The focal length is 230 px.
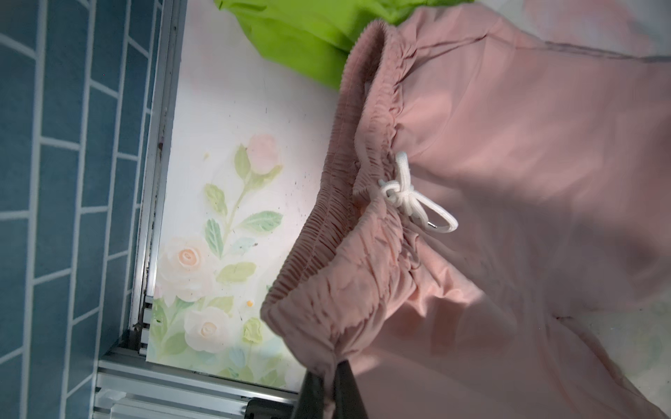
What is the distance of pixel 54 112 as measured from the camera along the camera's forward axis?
0.724ft

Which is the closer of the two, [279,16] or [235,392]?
[279,16]

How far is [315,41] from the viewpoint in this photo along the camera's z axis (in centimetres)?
26.0

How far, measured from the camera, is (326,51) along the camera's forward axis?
262mm

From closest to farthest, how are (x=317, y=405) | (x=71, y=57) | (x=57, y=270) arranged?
(x=317, y=405) < (x=71, y=57) < (x=57, y=270)

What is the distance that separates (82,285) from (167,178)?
0.153 m

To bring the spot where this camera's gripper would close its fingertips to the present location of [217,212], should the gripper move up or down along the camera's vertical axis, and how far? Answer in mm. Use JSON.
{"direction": "up", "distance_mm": 68}

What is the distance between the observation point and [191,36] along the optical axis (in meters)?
0.278

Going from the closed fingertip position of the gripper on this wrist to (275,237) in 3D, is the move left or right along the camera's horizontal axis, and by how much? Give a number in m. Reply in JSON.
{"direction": "left", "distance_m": 0.067}

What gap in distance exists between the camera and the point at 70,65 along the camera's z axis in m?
0.226

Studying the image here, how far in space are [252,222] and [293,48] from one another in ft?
0.645

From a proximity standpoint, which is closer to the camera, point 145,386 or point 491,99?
point 491,99

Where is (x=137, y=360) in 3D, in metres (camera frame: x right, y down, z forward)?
(-0.270, 0.178, 0.334)

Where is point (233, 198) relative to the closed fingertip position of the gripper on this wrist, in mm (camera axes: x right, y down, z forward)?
(-119, -83, 207)

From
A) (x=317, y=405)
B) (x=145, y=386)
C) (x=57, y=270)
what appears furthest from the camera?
(x=145, y=386)

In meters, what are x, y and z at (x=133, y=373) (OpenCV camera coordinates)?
(-0.274, 0.194, 0.332)

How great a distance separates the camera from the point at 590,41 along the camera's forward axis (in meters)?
0.286

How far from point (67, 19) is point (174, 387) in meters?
0.411

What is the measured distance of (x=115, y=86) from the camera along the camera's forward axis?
273mm

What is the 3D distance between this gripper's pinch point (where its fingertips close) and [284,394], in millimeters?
311

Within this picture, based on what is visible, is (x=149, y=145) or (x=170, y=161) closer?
(x=170, y=161)

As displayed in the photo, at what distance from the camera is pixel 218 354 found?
0.330 m

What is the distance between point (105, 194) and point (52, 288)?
0.352ft

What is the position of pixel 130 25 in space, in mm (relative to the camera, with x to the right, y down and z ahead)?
(-231, -222, 278)

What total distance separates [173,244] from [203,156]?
0.114 meters

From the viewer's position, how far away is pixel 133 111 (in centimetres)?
30.3

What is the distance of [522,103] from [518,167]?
67 mm
